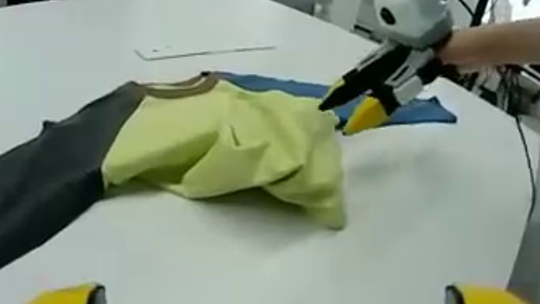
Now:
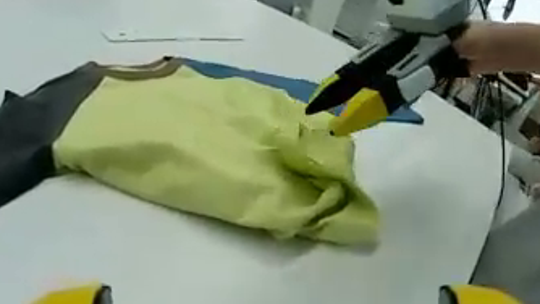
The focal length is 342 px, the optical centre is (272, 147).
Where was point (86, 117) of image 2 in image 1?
[130, 136]
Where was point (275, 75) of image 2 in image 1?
[313, 83]
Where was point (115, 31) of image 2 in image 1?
[148, 48]
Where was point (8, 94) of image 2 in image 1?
[47, 124]
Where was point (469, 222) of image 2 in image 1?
[506, 219]
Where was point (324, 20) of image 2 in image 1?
[345, 16]
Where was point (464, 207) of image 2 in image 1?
[501, 205]
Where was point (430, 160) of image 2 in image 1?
[466, 159]
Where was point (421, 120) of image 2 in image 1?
[453, 118]
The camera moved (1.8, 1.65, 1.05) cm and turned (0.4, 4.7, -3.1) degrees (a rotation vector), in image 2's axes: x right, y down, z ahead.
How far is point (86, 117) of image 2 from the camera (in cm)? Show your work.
Same point in image 1: (130, 136)
Lens distortion: too large to triangulate
Estimated depth ≈ 29.4 cm
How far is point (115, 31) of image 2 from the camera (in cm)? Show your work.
Same point in image 1: (148, 48)
Lens distortion: too large to triangulate
Estimated depth ≈ 52.9 cm
